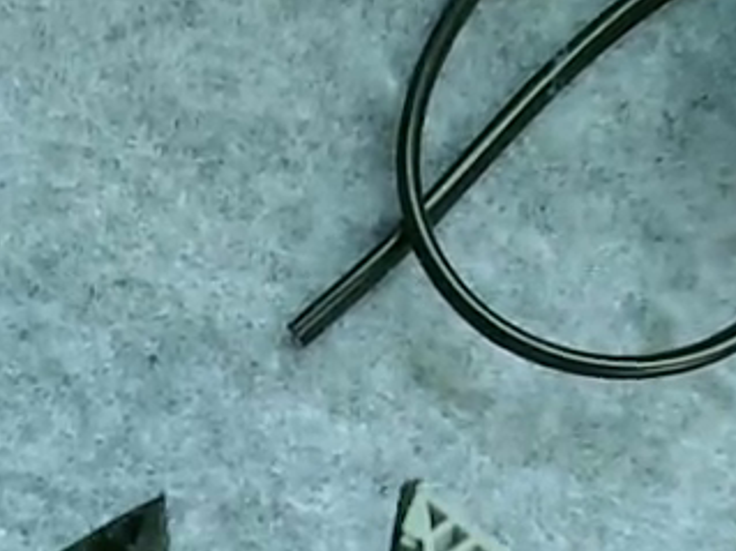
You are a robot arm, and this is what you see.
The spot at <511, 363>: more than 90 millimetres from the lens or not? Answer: Yes
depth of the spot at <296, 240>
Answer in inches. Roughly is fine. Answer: 6
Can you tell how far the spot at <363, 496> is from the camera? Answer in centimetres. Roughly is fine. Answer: 15
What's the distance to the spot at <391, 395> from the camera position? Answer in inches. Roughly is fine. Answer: 6
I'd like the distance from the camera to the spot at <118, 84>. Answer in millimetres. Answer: 152
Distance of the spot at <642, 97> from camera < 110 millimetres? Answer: No
